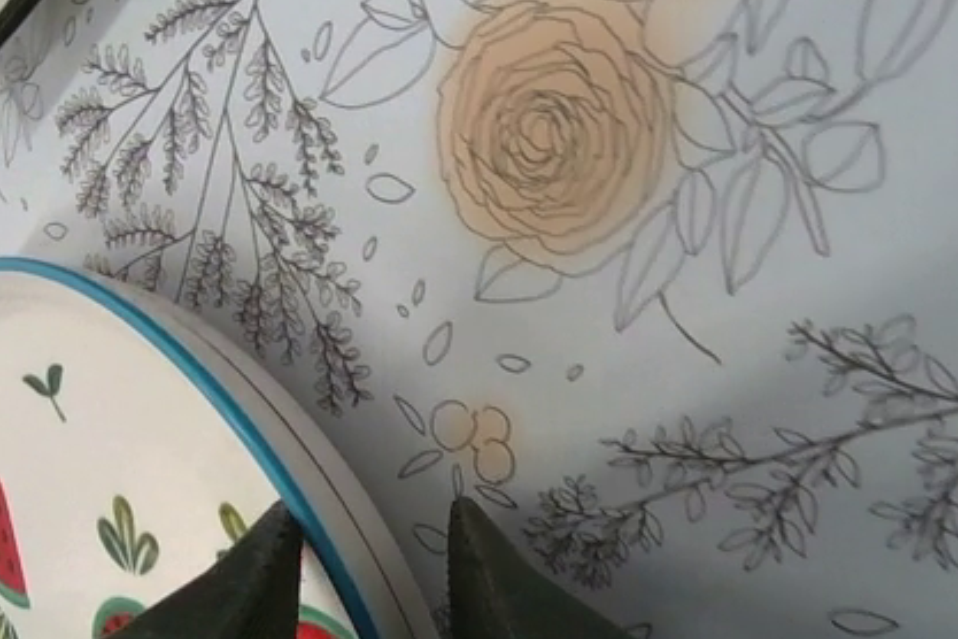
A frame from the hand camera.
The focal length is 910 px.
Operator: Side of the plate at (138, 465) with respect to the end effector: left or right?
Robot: left
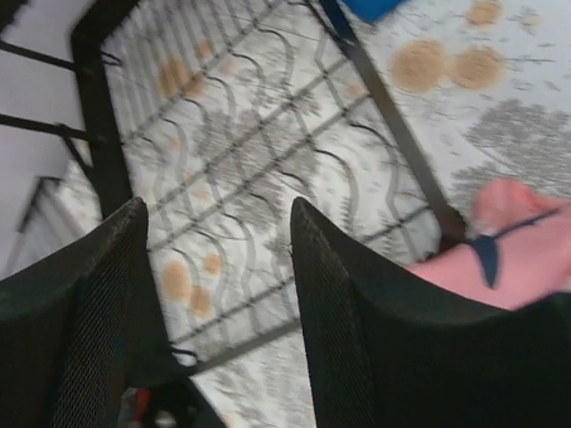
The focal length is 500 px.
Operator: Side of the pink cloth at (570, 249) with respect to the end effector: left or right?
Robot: right
